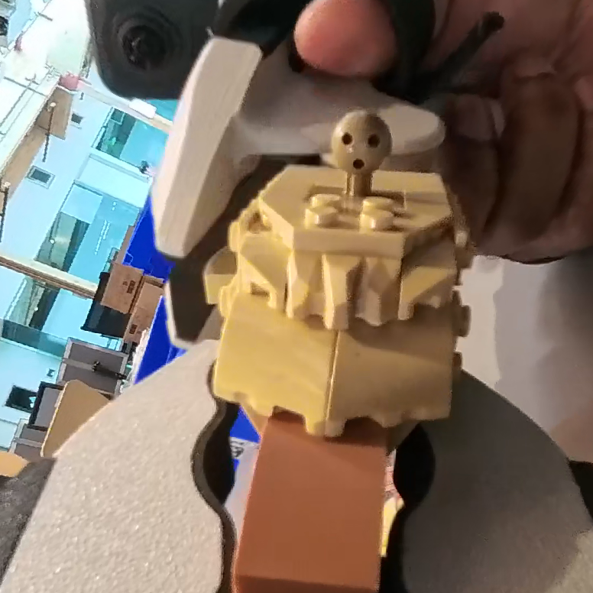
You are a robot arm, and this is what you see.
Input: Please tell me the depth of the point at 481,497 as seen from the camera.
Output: About 81 millimeters.
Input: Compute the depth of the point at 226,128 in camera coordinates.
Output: About 144 millimeters.
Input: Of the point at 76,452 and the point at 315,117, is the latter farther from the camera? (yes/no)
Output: Yes.
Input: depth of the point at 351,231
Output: About 89 millimeters.
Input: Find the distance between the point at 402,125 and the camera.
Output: About 150 millimeters.
